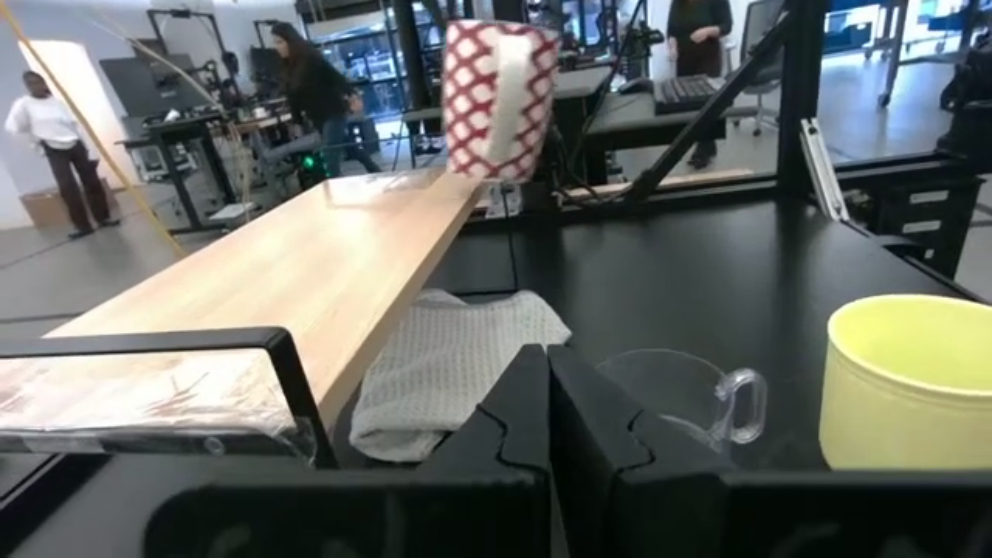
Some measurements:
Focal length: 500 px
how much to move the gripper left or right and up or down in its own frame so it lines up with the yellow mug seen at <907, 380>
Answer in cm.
Right by 16.4cm, down by 5.6cm.
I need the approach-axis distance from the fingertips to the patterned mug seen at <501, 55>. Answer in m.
0.270m.
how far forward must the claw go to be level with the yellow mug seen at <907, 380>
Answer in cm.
9.0cm.
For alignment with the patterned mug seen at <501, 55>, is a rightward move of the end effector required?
Nope.
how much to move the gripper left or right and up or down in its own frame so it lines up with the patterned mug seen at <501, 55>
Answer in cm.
Left by 1.0cm, up by 8.5cm.
